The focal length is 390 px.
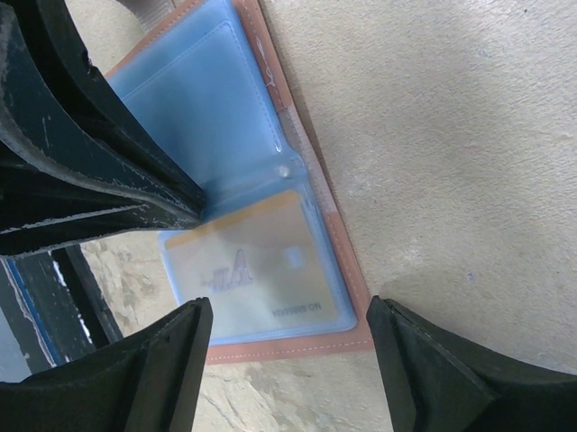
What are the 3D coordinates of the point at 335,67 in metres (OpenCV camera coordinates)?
(0.017, -0.053, 0.141)

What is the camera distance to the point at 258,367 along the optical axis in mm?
201

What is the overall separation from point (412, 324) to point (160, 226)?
114 mm

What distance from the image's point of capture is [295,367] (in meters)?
0.187

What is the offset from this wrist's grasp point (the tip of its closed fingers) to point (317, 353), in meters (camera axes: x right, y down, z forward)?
(0.013, 0.025, 0.030)

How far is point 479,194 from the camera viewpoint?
0.126 metres

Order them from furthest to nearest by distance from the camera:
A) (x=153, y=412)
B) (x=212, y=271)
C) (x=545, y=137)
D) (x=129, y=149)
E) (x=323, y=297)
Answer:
(x=212, y=271) > (x=323, y=297) > (x=129, y=149) > (x=545, y=137) > (x=153, y=412)

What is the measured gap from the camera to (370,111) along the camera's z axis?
0.138 metres

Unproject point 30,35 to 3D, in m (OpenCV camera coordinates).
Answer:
(-0.063, -0.044, 0.096)

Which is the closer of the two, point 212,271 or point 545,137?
point 545,137

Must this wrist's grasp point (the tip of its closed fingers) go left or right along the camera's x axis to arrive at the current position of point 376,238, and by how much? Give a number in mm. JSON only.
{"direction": "right", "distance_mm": 33}

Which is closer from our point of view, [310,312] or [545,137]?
[545,137]

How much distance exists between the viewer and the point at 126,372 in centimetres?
7.6

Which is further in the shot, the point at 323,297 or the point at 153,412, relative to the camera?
the point at 323,297

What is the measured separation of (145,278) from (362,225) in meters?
0.145

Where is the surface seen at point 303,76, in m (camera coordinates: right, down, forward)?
(0.006, -0.053, 0.148)

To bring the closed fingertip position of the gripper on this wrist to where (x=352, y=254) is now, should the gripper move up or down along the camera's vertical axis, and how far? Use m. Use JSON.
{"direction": "up", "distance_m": 0.022}

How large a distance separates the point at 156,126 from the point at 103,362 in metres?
0.123

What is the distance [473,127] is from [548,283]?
0.181 feet

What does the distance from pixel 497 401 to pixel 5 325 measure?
1.344ft

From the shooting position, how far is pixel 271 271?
173 mm

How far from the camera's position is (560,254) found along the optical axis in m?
0.117

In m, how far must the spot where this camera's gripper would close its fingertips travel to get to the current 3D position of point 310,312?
0.025

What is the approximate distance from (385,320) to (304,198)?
0.059 m

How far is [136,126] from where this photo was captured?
0.143m

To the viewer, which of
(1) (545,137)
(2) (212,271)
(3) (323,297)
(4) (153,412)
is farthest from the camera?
(2) (212,271)

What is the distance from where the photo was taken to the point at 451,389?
0.069m
